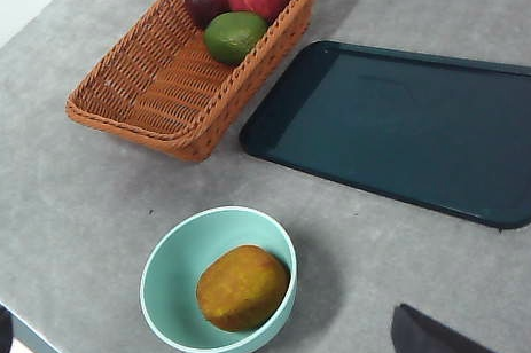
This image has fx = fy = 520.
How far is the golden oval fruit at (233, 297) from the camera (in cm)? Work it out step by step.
Real span ≈ 6.8 cm
Opposite edges: (212, 323), (271, 253)
Span in the image = √((271 - 212)² + (323 - 253)²) = 92 px
Depth = focal length × real span / span in the image = 520 × 6.8 / 92 = 38.4 cm
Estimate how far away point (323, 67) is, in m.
0.541
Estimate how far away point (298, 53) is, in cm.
56.7
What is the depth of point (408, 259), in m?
0.390
